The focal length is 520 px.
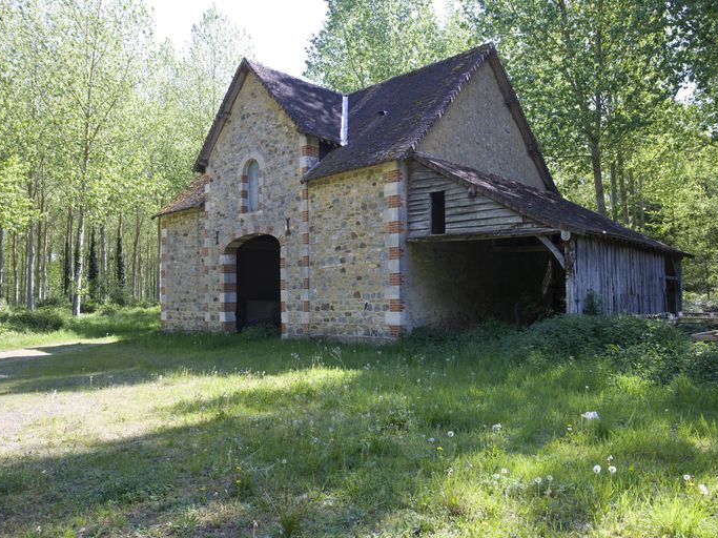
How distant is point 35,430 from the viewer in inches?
257

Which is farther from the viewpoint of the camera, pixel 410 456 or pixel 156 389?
pixel 156 389

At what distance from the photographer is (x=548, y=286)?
14198mm

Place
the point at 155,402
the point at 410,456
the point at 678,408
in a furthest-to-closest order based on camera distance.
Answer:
the point at 155,402 > the point at 678,408 > the point at 410,456

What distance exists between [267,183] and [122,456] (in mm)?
11778

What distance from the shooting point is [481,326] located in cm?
1294

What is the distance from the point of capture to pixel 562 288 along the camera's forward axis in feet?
54.1

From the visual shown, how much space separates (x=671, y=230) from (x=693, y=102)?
13.1m

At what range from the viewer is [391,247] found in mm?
12845

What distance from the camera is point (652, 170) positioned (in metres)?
26.5

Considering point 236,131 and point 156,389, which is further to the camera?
point 236,131

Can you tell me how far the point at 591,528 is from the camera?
346 centimetres

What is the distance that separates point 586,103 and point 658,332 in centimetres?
1401

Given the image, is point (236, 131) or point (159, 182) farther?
point (159, 182)

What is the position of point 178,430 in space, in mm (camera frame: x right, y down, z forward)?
(-2164, 1930, 6230)

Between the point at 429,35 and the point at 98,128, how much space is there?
58.1 ft

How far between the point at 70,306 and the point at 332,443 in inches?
1155

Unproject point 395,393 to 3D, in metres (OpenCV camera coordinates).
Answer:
(0.53, 1.78, 7.47)

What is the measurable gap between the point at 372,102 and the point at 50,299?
84.1 feet

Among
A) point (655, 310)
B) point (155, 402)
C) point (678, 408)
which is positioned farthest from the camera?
point (655, 310)

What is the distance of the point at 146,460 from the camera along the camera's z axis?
5168 mm

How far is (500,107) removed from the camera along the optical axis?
1704cm

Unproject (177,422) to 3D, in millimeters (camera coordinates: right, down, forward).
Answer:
(-2299, 1946, 6581)
